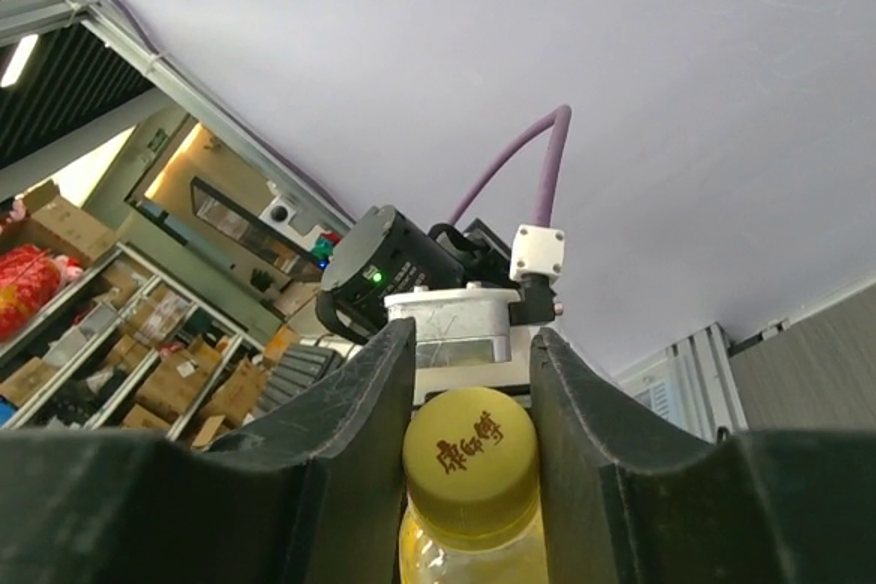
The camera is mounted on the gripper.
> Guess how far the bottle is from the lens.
12.1 cm
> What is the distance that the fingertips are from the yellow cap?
3.1 cm
